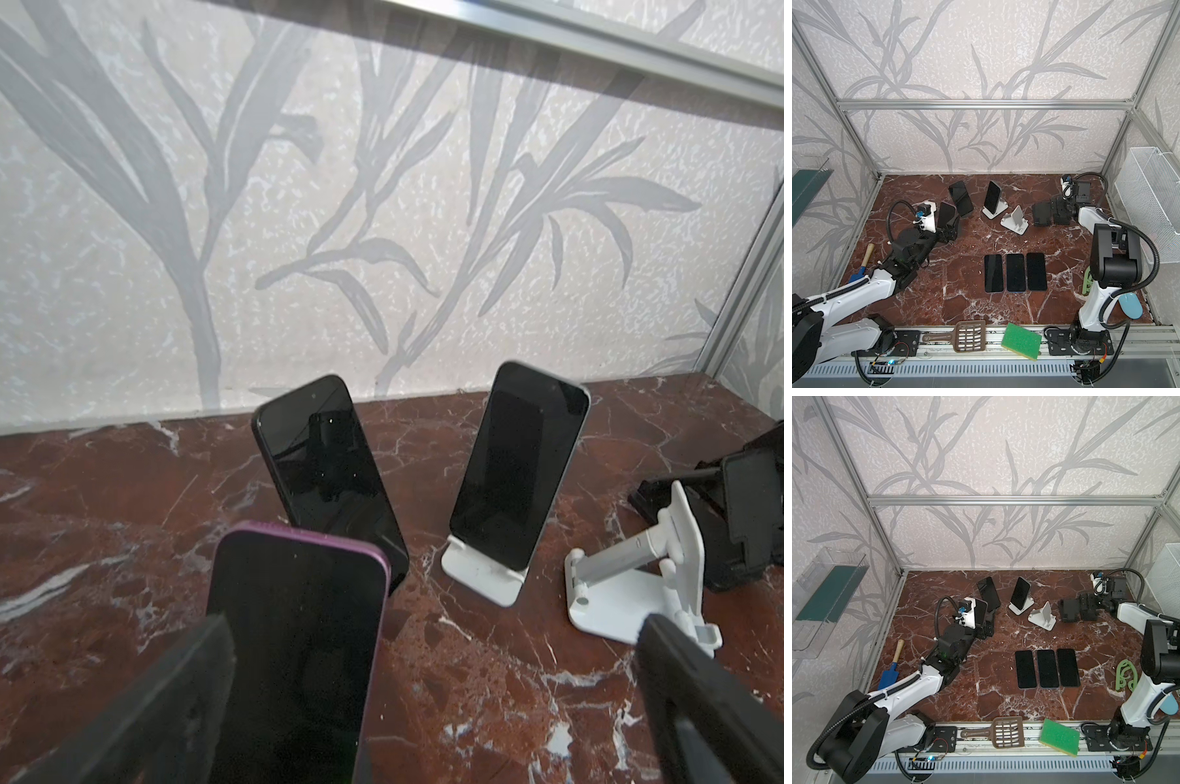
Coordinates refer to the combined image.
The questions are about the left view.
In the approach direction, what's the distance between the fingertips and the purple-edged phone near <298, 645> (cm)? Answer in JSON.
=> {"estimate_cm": 5.1}
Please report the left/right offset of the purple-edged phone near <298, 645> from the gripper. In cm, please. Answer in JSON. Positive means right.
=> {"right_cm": -5.4}
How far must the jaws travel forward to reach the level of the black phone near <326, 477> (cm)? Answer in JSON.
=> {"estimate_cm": 16.2}
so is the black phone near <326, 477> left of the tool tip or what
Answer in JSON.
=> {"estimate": true}
